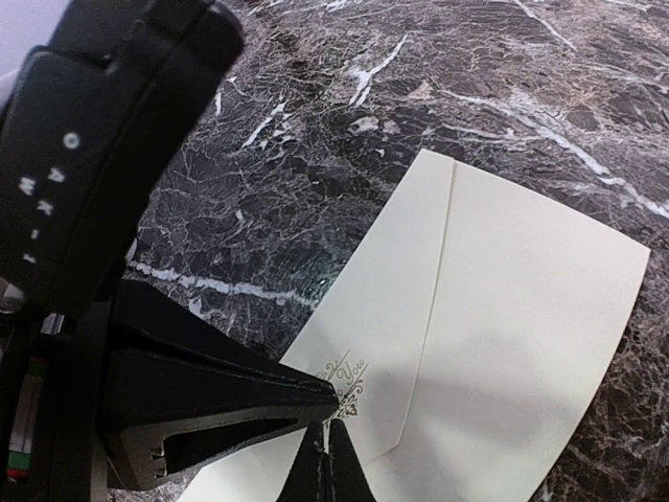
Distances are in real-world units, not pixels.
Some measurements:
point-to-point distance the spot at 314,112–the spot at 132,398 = 17.8 cm
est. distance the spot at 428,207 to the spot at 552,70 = 10.9 cm
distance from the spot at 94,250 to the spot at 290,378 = 8.2 cm
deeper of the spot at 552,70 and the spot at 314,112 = the spot at 314,112
